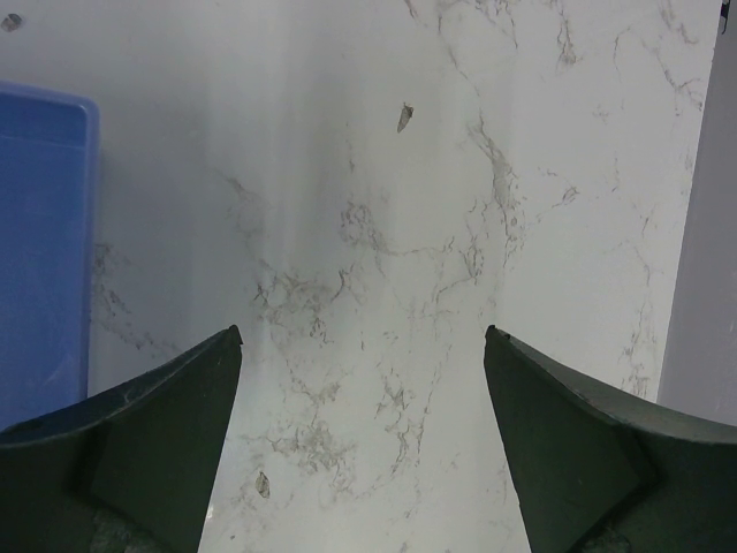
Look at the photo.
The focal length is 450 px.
**Is the darker blue bin near (x=40, y=255) sitting left or right of the fingertips?**
Left for the darker blue bin near (x=40, y=255).

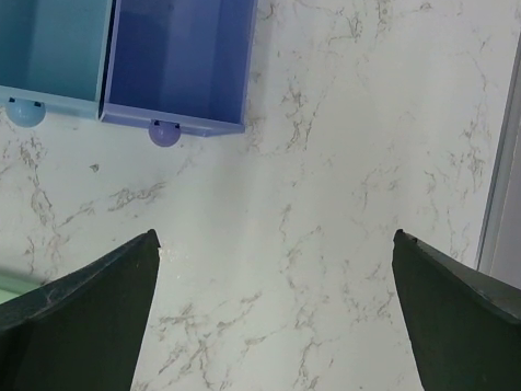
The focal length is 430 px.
**Is the darker blue bin near (x=188, y=20) sitting left or right of the fingertips?**
Left for the darker blue bin near (x=188, y=20).

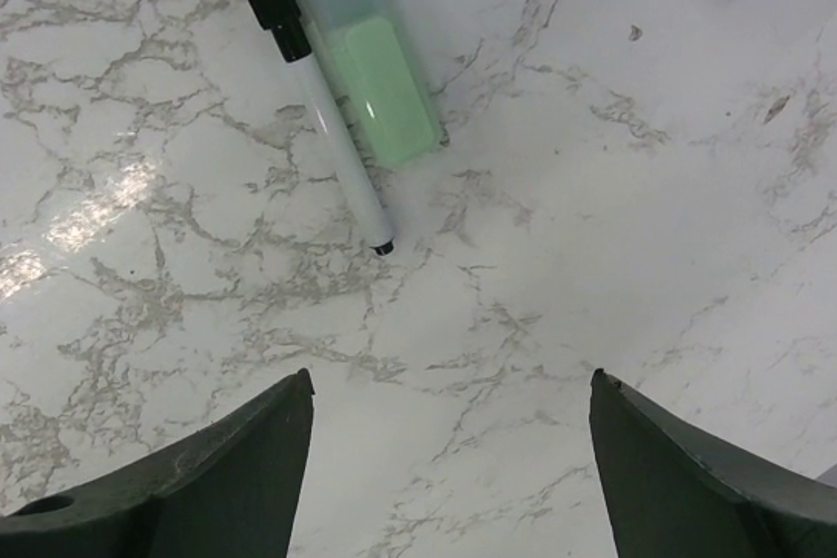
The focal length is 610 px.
**Is the pen near (x=327, y=111) sitting left or right of the fingertips?**
Left for the pen near (x=327, y=111).

